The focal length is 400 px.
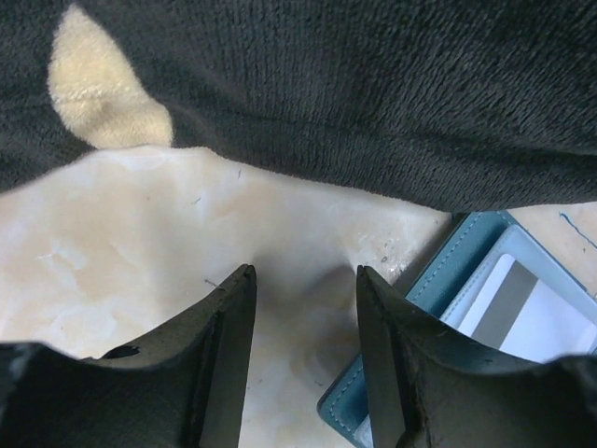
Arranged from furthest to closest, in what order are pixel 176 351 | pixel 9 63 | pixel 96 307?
pixel 96 307 > pixel 9 63 > pixel 176 351

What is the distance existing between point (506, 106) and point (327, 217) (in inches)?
3.20

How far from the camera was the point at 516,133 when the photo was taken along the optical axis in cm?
9.9

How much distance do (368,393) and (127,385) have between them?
0.273 feet

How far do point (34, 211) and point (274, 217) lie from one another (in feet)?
0.29

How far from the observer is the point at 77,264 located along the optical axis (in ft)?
0.49

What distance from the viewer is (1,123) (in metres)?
0.12

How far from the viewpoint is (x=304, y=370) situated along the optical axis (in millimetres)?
152

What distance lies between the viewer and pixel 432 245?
16.1 cm

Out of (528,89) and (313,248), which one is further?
(313,248)

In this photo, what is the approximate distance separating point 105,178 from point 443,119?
12.2 centimetres

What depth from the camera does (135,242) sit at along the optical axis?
0.15 meters

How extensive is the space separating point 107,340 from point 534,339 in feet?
0.52

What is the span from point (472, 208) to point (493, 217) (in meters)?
0.02

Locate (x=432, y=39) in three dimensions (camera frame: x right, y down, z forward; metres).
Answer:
(0.026, -0.036, 0.077)

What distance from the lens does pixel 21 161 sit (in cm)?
13.7

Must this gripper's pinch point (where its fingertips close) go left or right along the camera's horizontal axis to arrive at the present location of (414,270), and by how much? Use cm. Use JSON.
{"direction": "right", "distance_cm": 4.4}

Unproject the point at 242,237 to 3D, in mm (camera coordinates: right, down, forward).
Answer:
(-22, 5, 156)

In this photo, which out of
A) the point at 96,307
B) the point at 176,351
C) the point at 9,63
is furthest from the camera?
the point at 96,307

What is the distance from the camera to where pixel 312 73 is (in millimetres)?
93

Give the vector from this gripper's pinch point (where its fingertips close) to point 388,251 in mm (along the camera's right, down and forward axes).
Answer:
(33, -8, 10)

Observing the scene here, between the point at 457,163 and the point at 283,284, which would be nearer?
the point at 457,163

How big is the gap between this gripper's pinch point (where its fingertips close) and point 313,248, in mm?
13

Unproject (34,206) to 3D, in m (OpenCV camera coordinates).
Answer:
(-0.099, -0.006, 0.151)

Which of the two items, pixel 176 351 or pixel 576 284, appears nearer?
pixel 176 351

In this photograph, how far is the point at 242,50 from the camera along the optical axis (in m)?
0.09

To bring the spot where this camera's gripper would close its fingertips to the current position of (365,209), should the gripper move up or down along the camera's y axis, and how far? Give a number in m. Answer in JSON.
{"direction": "up", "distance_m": 0.025}
